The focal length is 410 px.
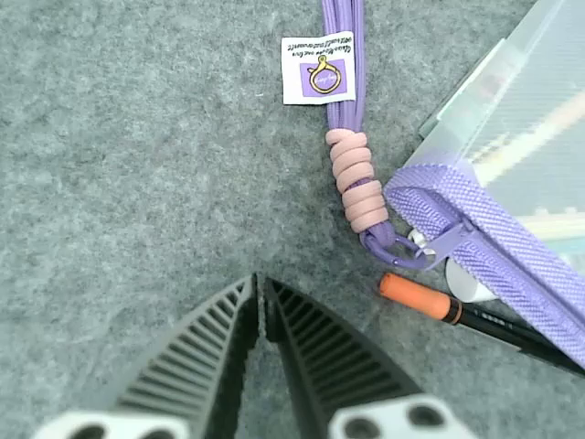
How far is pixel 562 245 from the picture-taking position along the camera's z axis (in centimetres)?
18.5

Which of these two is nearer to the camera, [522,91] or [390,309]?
[390,309]

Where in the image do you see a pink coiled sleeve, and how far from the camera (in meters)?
[354, 179], 0.156 meters

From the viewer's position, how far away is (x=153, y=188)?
15.1 centimetres

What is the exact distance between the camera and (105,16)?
163mm

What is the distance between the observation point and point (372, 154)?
17.6cm

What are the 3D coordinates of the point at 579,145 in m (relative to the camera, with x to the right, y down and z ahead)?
(0.141, -0.036, 0.201)

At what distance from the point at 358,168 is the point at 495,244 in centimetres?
5.4

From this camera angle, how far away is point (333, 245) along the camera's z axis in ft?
0.532

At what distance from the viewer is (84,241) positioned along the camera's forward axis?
0.142 metres

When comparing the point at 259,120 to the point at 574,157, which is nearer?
the point at 259,120

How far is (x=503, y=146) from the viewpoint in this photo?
187 mm

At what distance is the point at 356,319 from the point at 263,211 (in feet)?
0.179

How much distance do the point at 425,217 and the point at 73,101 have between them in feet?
0.440

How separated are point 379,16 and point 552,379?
17.5 centimetres

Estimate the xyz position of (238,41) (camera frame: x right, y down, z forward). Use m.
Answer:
(-0.022, -0.075, 0.174)

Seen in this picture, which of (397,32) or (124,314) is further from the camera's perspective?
(397,32)

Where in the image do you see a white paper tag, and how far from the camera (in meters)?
(318,69), 0.176 meters

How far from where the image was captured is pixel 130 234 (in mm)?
146
